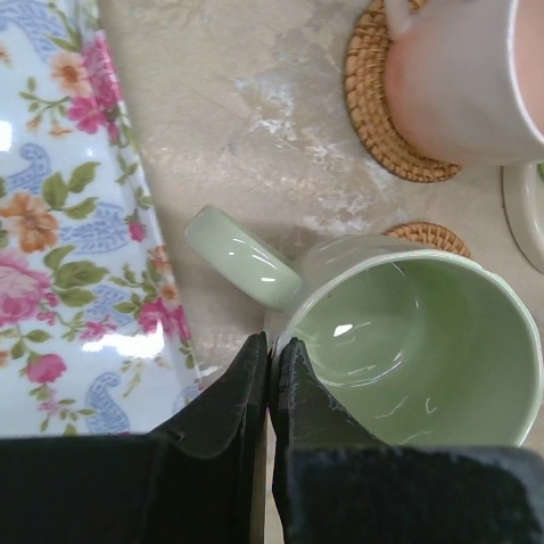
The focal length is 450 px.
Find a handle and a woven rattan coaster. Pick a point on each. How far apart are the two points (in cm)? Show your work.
Handle: pixel (231, 248), depth ≈ 13.3 cm
Woven rattan coaster: pixel (378, 134), depth ≈ 24.0 cm
Gap in the image plane ≈ 9.2 cm
Depth gap = 24.0 - 13.3 = 10.7 cm
Straight-line distance = √(gap in the image plane² + depth gap²) = √(9.2² + 10.7²) = 14.1 cm
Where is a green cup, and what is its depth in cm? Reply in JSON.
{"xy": [421, 339], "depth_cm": 19.7}
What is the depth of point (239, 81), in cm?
21.2
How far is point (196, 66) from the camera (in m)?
0.203
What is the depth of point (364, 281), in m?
0.192
